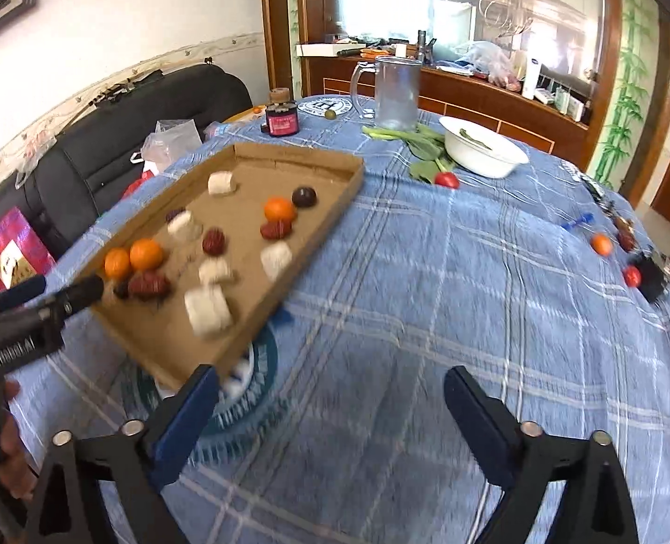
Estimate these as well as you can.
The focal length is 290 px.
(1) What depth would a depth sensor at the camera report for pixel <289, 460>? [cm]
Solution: 14.7 cm.
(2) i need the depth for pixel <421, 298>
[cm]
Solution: 23.3 cm.
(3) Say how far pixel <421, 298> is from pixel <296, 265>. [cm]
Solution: 10.7 cm.
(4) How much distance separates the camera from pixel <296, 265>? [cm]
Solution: 23.2 cm.
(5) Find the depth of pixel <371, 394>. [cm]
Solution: 17.9 cm.
